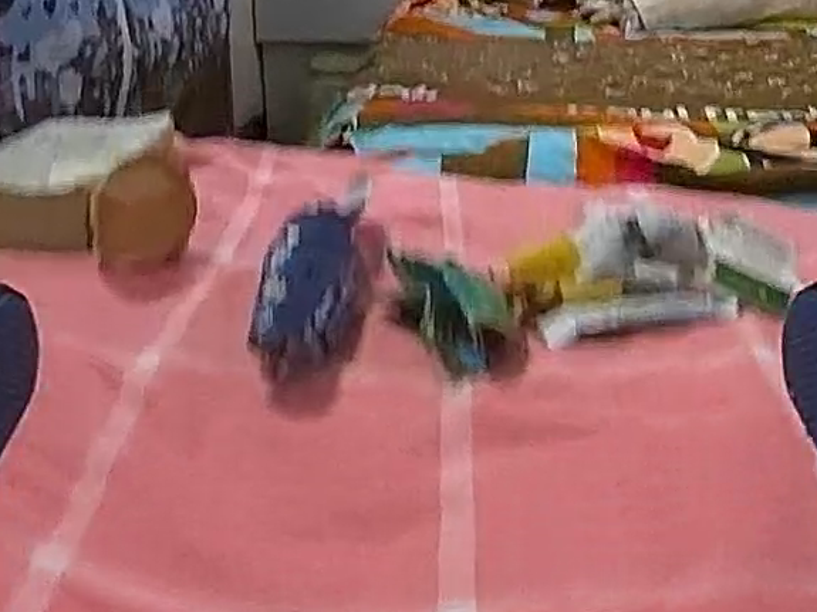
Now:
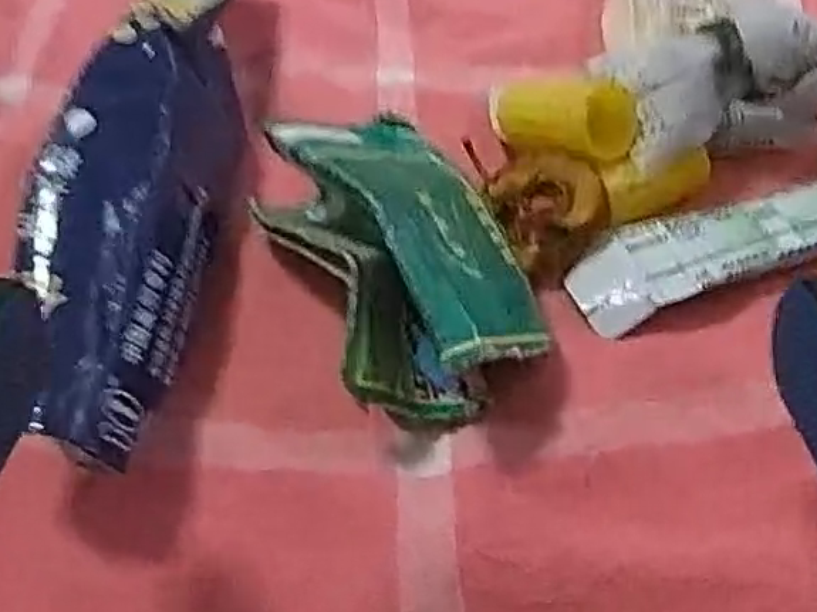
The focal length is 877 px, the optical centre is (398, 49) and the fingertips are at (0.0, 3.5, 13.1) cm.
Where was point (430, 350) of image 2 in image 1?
[469, 337]
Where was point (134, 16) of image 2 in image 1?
[318, 205]
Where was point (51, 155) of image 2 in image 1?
[279, 249]
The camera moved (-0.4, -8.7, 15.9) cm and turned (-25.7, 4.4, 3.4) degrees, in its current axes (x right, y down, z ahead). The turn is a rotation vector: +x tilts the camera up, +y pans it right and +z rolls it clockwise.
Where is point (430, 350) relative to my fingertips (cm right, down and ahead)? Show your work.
In image 1: (469, 337)
Lens distortion: small
Corrected for the turn = (469, 337) rotated by (25.7, -4.4, -3.4) degrees = (404, -70)
Shift in y = -70 - 350 = -420 px
Pixels from centre = -70 - 49 = -119 px
Depth = (focal length * move down - pixels from centre * move ahead) / shift = (877 * (-8.7) - (-119) * 15.9) / (-420) = (-7629.9 - (-1892.1)) / (-420) = -5737.8 / (-420) = 13.7 cm
Right of the camera: about 0.5 cm
Down from the camera: about 4.9 cm
Offset = (right, down, depth) - fingertips = (0.5, 4.9, 13.7) - (0.0, 3.5, 13.1) = (0.5, 1.4, 0.6) cm
Between the fingers? maybe
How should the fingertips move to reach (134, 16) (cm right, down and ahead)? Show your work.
In image 1: (318, 205)
Lens distortion: small
Corrected for the turn = (318, 205) rotated by (25.7, -4.4, -3.4) degrees = (244, -190)
Shift in y = -190 - 16 = -206 px
Pixels from centre = -190 - 49 = -239 px
Depth = (focal length * move down - pixels from centre * move ahead) / shift = (877 * (-8.7) - (-239) * 15.9) / (-206) = (-7629.9 - (-3800.1)) / (-206) = -3829.8 / (-206) = 18.6 cm
Right of the camera: about -5.8 cm
Down from the camera: about -0.7 cm
Offset = (right, down, depth) - fingertips = (-5.8, -0.7, 18.6) - (0.0, 3.5, 13.1) = (-5.8, -4.2, 5.5) cm
Between the fingers? no
